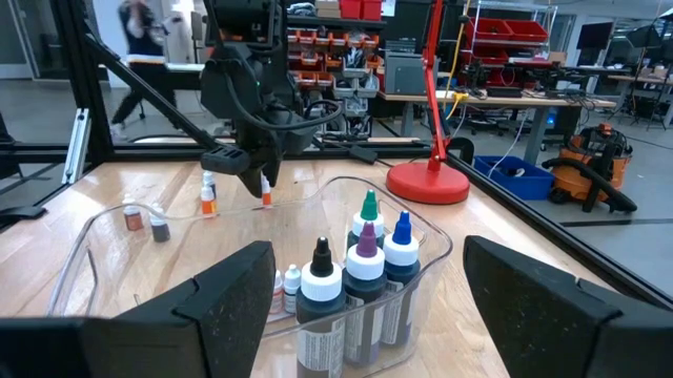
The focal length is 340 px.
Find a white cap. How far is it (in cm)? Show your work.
Pixel: (321, 288)
Edge pixels: (301, 281), (341, 281)
Size in pixels = 341 - 301 = 40 px
Actual size ~ 2.7 cm
Distance = focal length * actual size / size in pixels = 340 * 2.7 / 40 = 23.0 cm
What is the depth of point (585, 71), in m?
3.460
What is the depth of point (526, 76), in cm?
345.9
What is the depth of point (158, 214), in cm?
48.7
